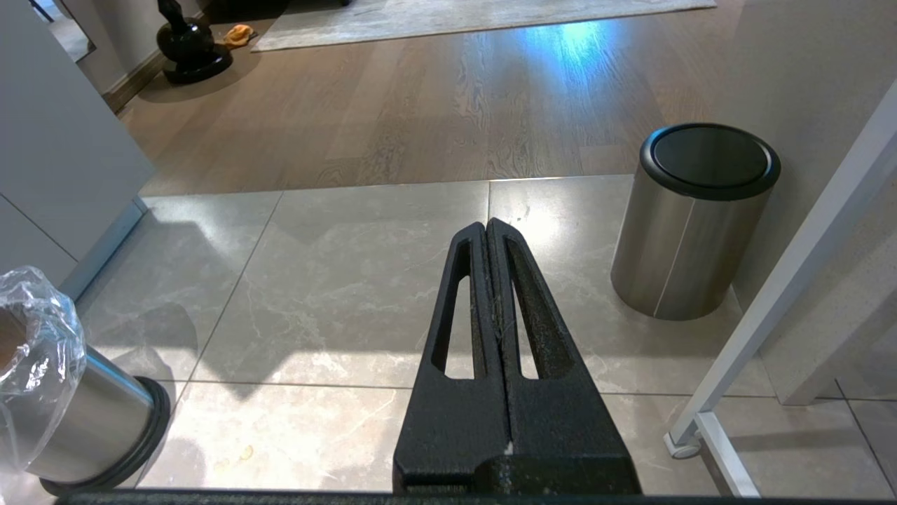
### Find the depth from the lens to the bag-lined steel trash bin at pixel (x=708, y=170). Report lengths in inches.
27.8 inches

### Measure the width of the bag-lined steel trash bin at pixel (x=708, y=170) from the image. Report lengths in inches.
8.0 inches

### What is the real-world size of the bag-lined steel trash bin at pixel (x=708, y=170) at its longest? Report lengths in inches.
14.1 inches

